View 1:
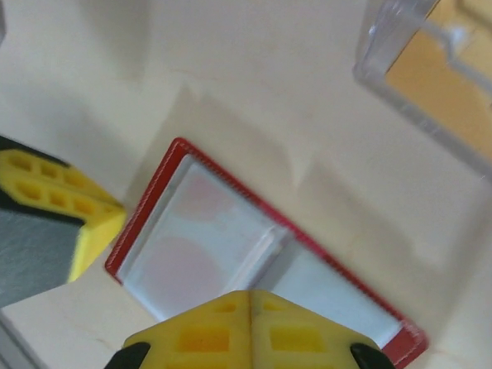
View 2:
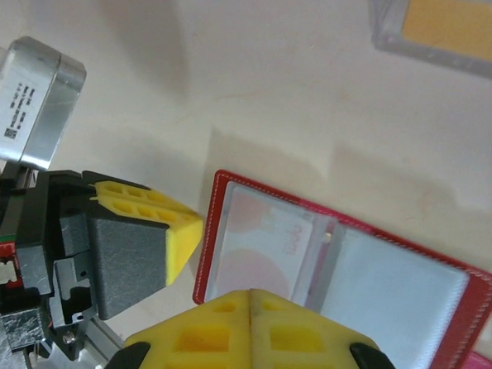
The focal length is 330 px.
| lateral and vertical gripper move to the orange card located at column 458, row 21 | Right by 8 cm and up by 7 cm |
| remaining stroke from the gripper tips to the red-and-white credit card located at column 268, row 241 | 9 cm |
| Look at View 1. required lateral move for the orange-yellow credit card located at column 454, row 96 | Right |
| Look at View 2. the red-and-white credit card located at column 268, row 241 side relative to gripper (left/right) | Right |
